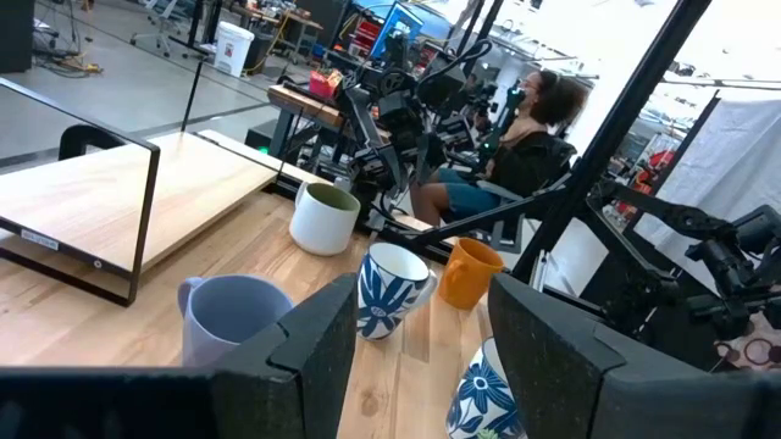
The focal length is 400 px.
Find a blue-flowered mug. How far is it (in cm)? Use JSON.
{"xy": [397, 281], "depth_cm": 44.5}
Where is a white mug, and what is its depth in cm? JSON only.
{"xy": [323, 220], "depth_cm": 62.1}
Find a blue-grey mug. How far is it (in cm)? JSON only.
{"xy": [232, 304], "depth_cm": 36.6}
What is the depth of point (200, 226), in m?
0.50
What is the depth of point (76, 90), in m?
3.00
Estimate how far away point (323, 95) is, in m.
1.93
